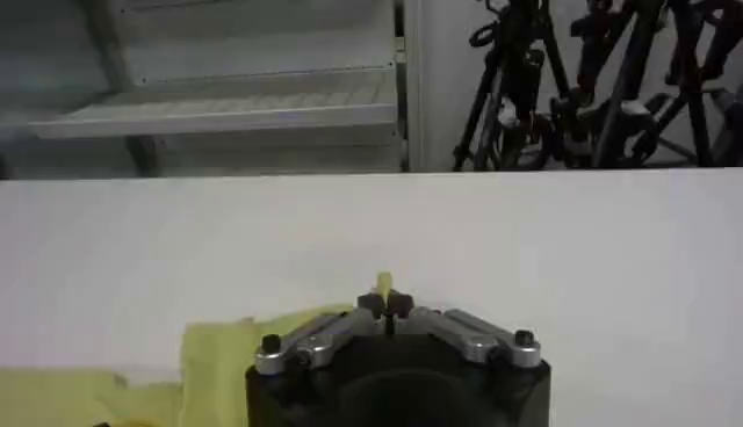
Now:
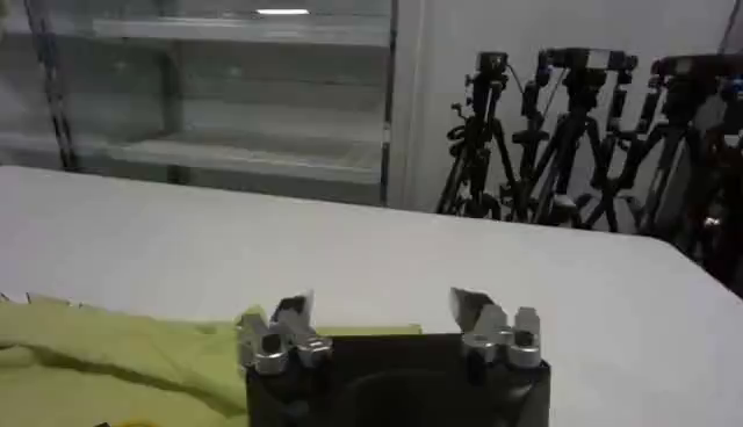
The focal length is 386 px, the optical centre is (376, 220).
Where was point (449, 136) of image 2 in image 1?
[471, 42]
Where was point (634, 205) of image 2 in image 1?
[724, 100]
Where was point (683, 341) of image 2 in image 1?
out of view
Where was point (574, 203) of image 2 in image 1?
[646, 109]
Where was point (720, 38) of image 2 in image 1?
out of view
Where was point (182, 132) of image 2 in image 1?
[132, 89]
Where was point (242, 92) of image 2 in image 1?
[196, 24]
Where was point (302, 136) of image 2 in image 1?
[283, 71]
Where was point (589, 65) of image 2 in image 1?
out of view
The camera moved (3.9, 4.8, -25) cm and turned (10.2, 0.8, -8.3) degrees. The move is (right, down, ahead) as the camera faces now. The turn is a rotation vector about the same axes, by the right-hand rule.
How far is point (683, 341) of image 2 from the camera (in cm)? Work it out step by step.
In image 1: out of view, so can't triangulate
Estimated depth ≈ 34.3 cm
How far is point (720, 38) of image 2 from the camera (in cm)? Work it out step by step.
In image 1: out of view, so can't triangulate
Estimated depth ≈ 130.6 cm
